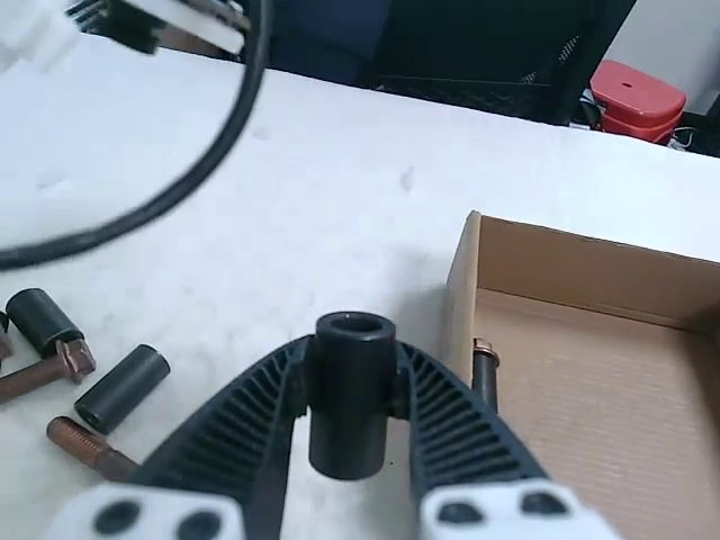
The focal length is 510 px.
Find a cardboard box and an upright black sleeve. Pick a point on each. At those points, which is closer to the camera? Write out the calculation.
Cardboard box: at (585, 371), depth ≈ 24.0 cm
Upright black sleeve: at (352, 394), depth ≈ 11.8 cm
Depths: 11.8 < 24.0
Closer: upright black sleeve
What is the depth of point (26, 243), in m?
0.259
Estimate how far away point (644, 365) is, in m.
0.249
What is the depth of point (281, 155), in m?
0.326
